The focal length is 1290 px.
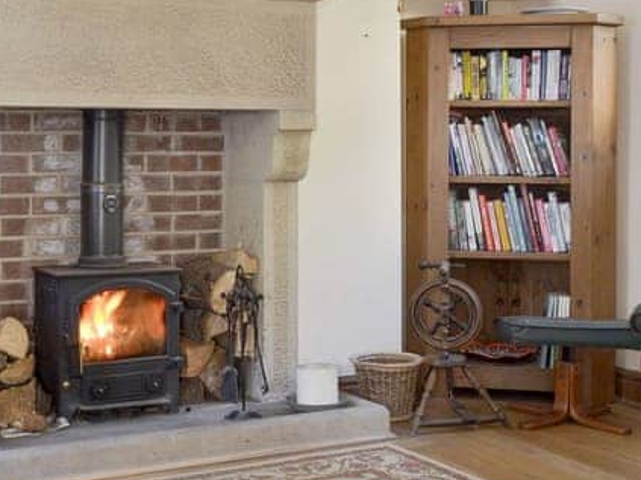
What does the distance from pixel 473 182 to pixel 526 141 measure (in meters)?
0.29

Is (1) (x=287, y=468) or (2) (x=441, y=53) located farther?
(2) (x=441, y=53)

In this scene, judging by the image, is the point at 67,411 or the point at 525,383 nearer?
the point at 67,411

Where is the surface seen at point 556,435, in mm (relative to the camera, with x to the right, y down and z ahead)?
(918, 759, 5018)

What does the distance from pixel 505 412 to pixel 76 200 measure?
1.93 meters

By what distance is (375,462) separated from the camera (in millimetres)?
4587

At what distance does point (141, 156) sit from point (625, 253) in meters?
2.12

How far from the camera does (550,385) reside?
5482mm

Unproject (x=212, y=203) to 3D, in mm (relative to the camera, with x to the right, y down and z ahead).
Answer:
(-445, -151, 5318)

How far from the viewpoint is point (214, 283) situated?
504cm

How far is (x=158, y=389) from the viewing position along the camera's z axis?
4.84 metres

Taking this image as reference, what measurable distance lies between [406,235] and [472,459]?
1227 millimetres

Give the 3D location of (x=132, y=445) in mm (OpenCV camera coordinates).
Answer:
(-656, 719, 4494)

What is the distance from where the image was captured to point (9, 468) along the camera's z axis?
14.0 ft

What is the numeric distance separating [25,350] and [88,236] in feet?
1.59

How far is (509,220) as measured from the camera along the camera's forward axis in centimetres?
549

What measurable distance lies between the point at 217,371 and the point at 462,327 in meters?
1.03

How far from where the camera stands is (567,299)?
5.44 metres

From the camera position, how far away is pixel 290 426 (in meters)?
4.80

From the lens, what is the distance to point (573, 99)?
17.5 ft

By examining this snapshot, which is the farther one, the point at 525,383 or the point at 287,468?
the point at 525,383
